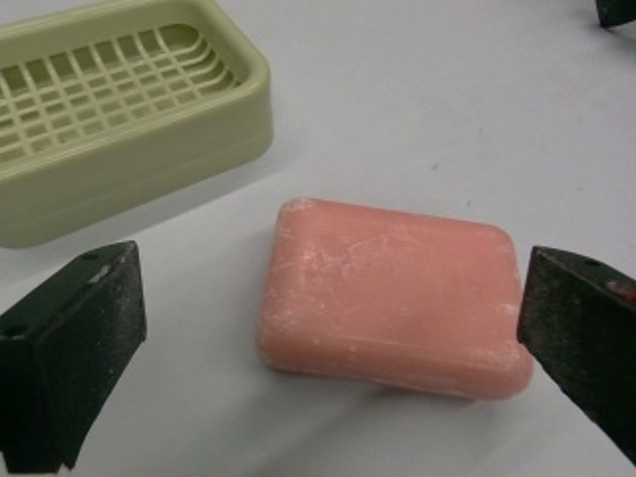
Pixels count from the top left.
The spot at pixel [326, 398] and the spot at pixel [394, 74]: which of them is farther from the lens?
the spot at pixel [394, 74]

Which is nearer in depth, the spot at pixel [485, 378] or the spot at pixel [279, 191]?
the spot at pixel [485, 378]

Could you tell me how far apart the spot at pixel [189, 179] and the spot at pixel [394, 74] really are?
12.3 centimetres

is the spot at pixel [235, 311] nearer to camera compared to the spot at pixel [432, 191]
Return a boolean.
true

